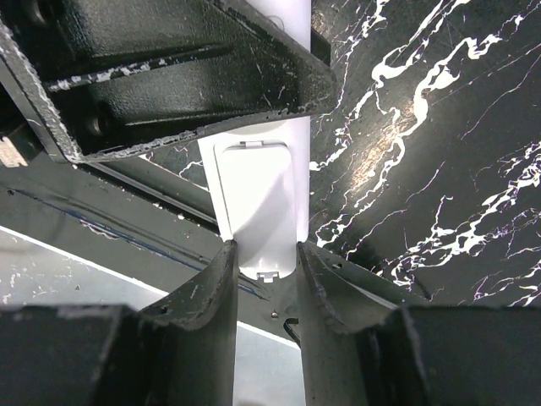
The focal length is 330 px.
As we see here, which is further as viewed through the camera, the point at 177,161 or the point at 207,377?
the point at 177,161

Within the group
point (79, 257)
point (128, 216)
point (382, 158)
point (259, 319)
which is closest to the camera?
point (382, 158)

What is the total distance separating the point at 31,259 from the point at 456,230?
0.491 m

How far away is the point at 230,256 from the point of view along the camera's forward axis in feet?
0.394

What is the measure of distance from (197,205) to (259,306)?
0.160 meters

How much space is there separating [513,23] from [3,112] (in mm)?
314

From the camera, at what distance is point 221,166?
124 mm

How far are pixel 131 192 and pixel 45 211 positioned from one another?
4.06 inches

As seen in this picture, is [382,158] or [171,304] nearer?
[171,304]

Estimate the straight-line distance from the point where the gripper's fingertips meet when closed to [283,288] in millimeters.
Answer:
271

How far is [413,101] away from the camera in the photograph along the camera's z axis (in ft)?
0.912

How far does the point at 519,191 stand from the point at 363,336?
360mm

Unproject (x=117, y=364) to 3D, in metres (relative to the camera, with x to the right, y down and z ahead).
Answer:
(-0.016, 0.016, 0.034)

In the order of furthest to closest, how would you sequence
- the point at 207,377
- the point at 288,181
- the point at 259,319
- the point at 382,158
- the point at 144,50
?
the point at 259,319 > the point at 382,158 > the point at 288,181 > the point at 144,50 > the point at 207,377

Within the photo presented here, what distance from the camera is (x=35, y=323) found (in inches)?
1.30

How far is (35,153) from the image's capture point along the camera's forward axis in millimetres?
92

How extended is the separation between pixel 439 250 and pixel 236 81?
34.5 cm

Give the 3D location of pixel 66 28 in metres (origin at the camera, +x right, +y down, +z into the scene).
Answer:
(-0.055, -0.048, 0.087)

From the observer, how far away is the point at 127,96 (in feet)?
0.329

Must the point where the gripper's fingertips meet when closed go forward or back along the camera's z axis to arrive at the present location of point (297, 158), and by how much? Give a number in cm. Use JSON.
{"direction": "back", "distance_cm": 2.3}

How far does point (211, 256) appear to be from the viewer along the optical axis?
0.386 meters

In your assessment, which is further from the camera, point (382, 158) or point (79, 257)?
point (79, 257)

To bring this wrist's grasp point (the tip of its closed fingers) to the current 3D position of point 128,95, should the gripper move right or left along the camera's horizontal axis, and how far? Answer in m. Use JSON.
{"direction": "left", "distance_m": 0.042}

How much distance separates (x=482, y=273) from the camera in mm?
384

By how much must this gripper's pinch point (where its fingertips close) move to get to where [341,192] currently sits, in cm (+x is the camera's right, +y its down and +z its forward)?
(7.0, -3.3, 18.1)

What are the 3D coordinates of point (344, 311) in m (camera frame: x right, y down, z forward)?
(0.015, 0.023, 0.072)

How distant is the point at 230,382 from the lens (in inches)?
3.77
